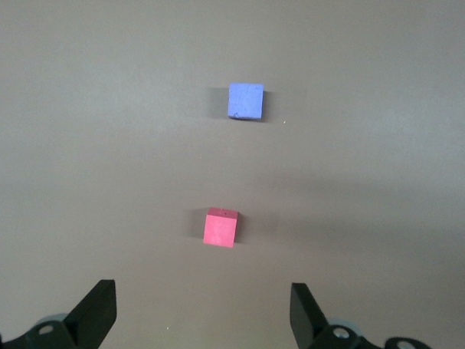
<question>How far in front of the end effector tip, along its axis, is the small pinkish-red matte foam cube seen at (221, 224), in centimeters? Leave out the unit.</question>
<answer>41.3</answer>
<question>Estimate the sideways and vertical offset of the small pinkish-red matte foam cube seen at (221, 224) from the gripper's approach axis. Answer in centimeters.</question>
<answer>0.7 to the right, 4.6 down</answer>
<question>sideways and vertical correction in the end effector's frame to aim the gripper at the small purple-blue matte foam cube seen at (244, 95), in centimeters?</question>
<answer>5.0 to the right, 19.4 up</answer>
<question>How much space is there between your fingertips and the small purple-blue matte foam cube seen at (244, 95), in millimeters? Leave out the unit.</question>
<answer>439</answer>
